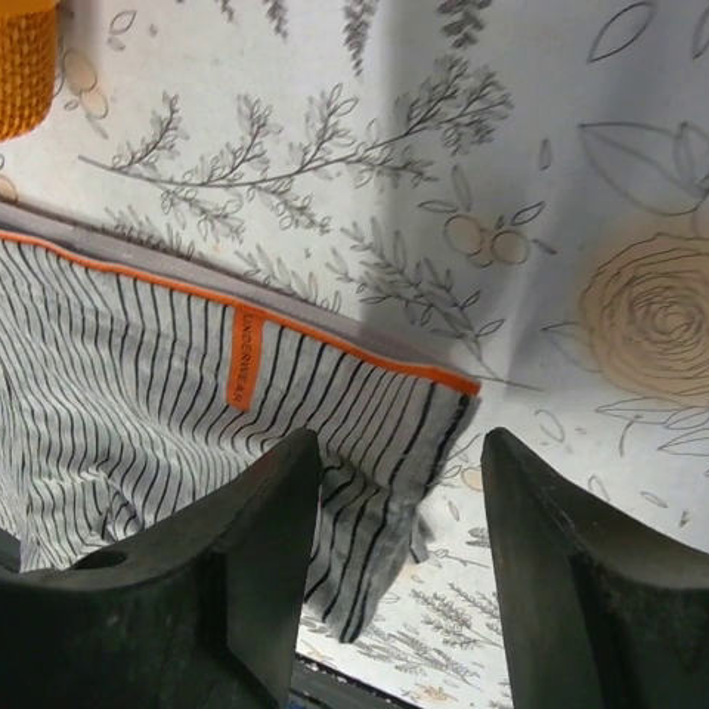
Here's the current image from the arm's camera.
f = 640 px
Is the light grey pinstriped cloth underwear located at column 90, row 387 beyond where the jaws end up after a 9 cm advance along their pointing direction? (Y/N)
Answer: N.
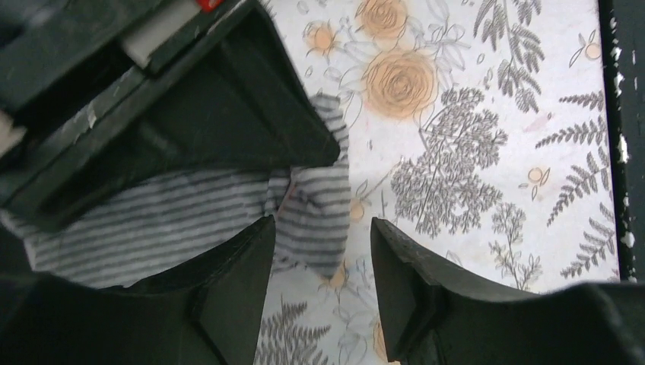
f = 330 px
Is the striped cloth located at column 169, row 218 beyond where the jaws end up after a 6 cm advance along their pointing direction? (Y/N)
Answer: N.
